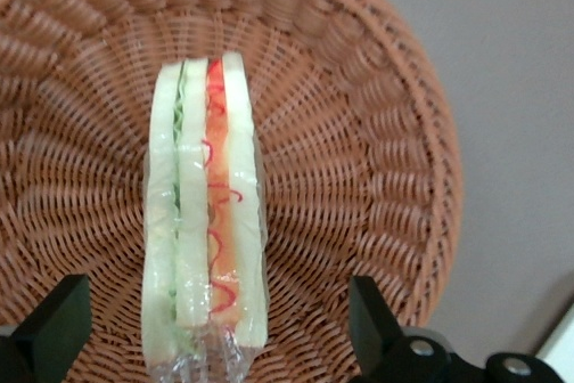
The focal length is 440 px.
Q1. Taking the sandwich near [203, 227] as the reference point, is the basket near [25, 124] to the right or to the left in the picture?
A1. Left

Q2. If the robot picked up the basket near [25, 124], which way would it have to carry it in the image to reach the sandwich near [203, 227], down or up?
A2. Down

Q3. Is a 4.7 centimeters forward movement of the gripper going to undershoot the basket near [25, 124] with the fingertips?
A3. Yep

